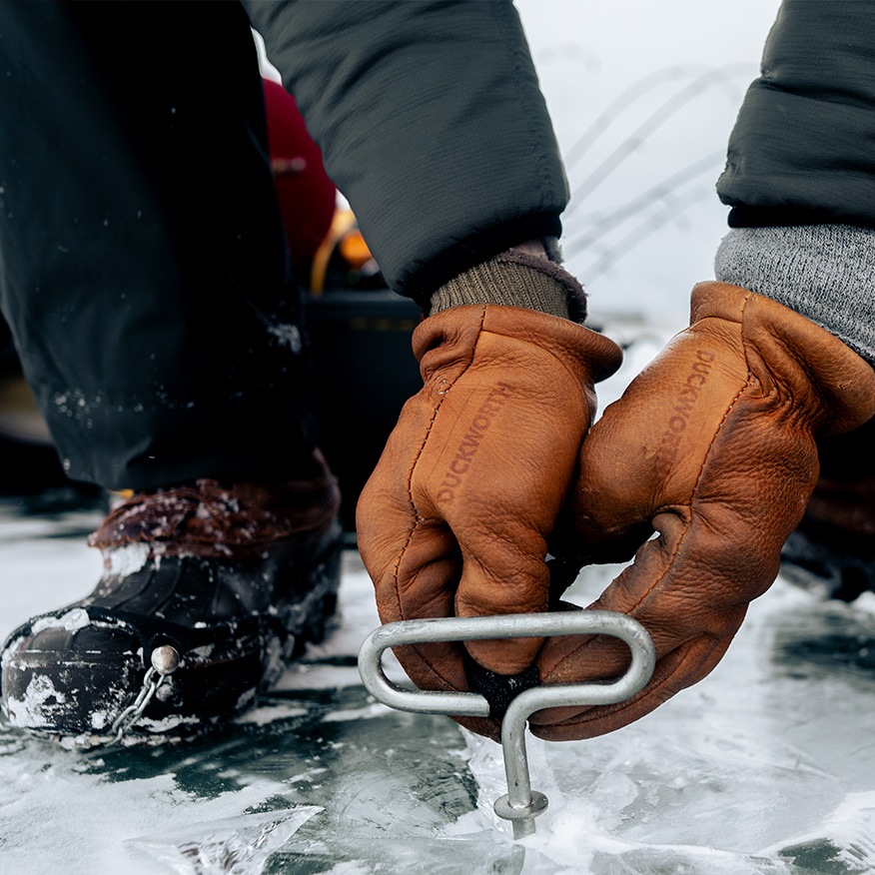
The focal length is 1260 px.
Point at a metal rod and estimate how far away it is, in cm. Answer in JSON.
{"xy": [522, 702], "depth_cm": 57.3}
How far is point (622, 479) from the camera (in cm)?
57.5
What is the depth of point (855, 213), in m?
0.585
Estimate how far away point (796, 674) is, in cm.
79.6
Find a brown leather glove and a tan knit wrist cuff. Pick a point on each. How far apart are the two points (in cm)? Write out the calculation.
Brown leather glove: pixel (479, 478), depth ≈ 56.3 cm
Tan knit wrist cuff: pixel (514, 286), depth ≈ 59.8 cm
Offset in the image plane ≈ 9.2 cm
Depth offset = 59.8 − 56.3 = 3.5 cm
Total distance = √(offset in the image plane² + depth offset²) = √(9.2² + 3.5²) = 9.8 cm
